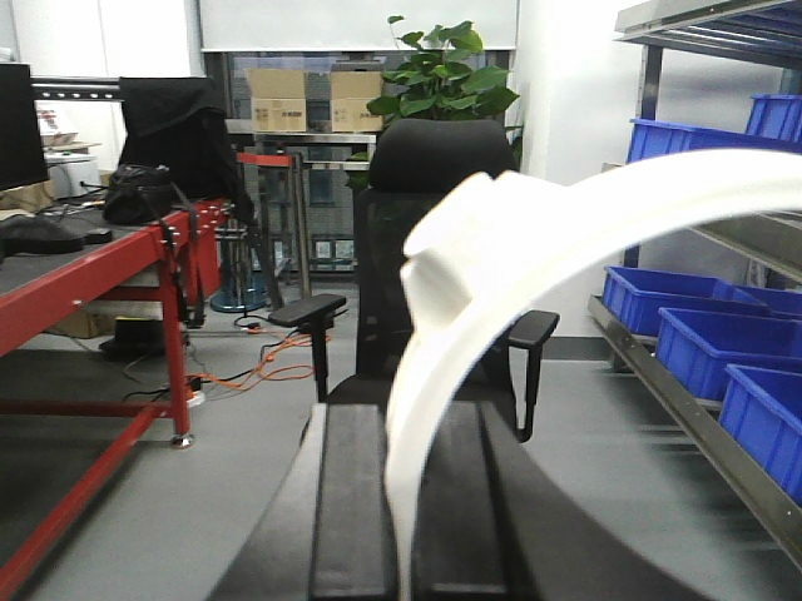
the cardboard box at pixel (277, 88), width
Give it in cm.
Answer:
25 cm
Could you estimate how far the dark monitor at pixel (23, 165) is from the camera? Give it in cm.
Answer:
167 cm
